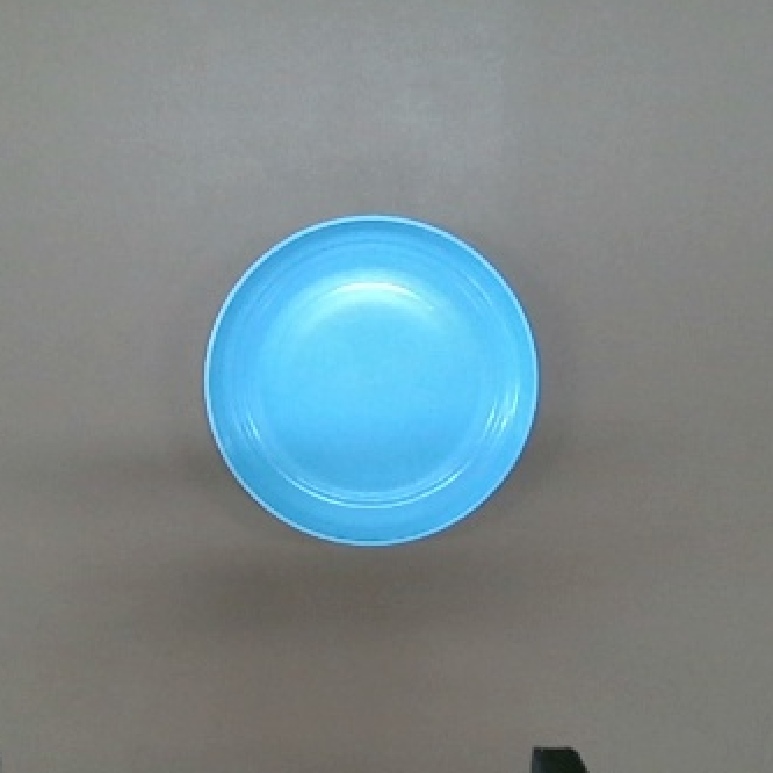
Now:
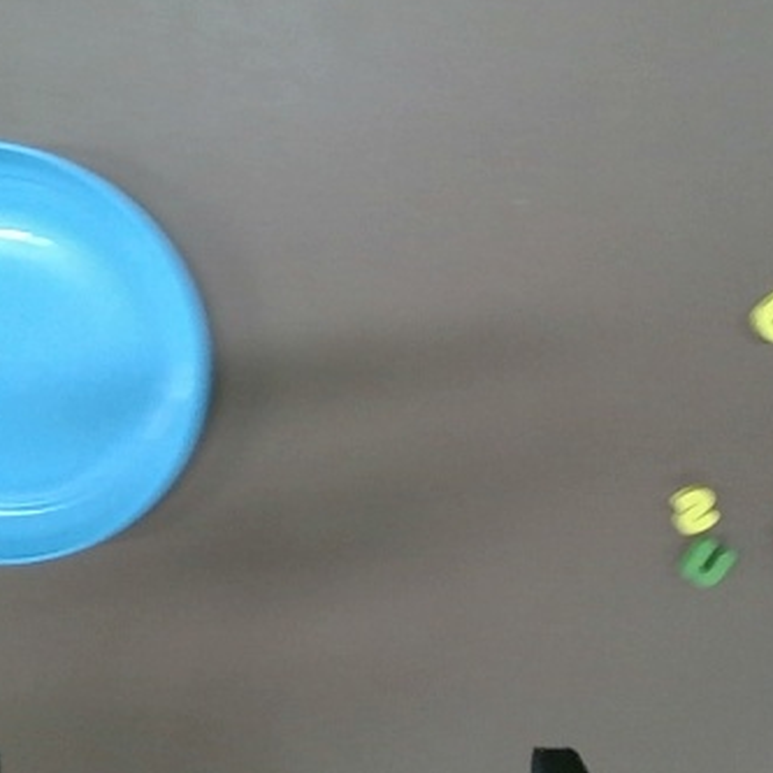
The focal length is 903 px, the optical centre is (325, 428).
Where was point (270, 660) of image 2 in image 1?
[534, 655]
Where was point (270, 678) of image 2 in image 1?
[531, 671]
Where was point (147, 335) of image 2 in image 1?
[485, 377]
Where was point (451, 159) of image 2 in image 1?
[740, 263]
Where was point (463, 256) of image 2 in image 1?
[739, 341]
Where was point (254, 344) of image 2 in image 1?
[562, 394]
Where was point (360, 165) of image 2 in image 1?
[667, 262]
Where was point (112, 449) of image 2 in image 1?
[441, 464]
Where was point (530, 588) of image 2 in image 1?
[759, 623]
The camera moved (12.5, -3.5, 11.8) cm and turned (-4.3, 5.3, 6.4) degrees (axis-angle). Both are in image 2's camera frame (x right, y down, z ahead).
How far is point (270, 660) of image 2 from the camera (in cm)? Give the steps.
Match in image 1: (534, 655)
Lens distortion: small
Without the rotation = (534, 655) rotated by (4.3, -5.3, -6.4) degrees = (465, 562)
Parallax in x = 465 - 270 = 195 px
Pixels from centre = 465 - 325 = 140 px
Depth = (focal length · move right - pixels from centre · move ahead) / parallax = (903 · 12.5 - 140 · 11.8) / 195 = (11287.5 - 1652) / 195 = 9635.5 / 195 = 49.4 cm
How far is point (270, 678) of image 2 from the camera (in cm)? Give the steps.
Match in image 1: (531, 671)
Lens distortion: small
Without the rotation = (531, 671) rotated by (4.3, -5.3, -6.4) degrees = (463, 577)
Parallax in x = 463 - 270 = 193 px
Pixels from centre = 463 - 325 = 138 px
Depth = (focal length · move right - pixels from centre · move ahead) / parallax = (903 · 12.5 - 138 · 11.8) / 193 = (11287.5 - 1628.4) / 193 = 9659.1 / 193 = 50.0 cm
